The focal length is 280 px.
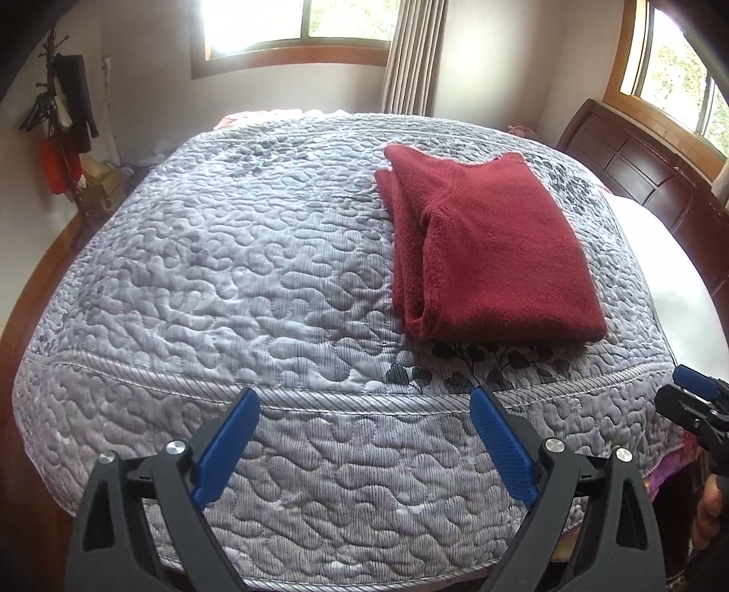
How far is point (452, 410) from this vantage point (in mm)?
205

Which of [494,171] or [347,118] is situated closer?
[494,171]

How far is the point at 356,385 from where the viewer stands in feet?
0.691

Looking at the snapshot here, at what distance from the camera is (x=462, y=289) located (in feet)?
0.678

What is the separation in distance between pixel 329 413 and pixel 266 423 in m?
0.048

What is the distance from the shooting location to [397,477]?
0.174 metres

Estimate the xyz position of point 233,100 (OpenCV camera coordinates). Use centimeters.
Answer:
(-94.7, -151.6, 144.0)

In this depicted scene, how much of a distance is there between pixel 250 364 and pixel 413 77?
1.943 meters

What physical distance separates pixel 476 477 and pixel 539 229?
0.258 metres

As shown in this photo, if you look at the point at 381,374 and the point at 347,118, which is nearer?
the point at 381,374

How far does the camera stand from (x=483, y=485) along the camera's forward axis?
168mm

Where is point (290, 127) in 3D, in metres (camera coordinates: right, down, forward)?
(-0.157, -0.390, 0.492)

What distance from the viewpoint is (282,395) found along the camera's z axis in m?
0.196

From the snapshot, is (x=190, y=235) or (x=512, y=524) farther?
(x=190, y=235)

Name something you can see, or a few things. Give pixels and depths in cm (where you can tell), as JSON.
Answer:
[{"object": "grey quilted bedspread", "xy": [228, 273], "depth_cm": 24.3}, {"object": "dark wooden headboard", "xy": [647, 177]}, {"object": "curtain", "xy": [410, 54]}, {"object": "dark red knitted garment", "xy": [483, 246], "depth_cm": 23.8}, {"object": "white pillow", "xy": [683, 282]}]

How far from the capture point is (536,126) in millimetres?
1571

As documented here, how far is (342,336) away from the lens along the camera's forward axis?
0.232 metres

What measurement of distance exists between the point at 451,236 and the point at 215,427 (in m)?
0.211
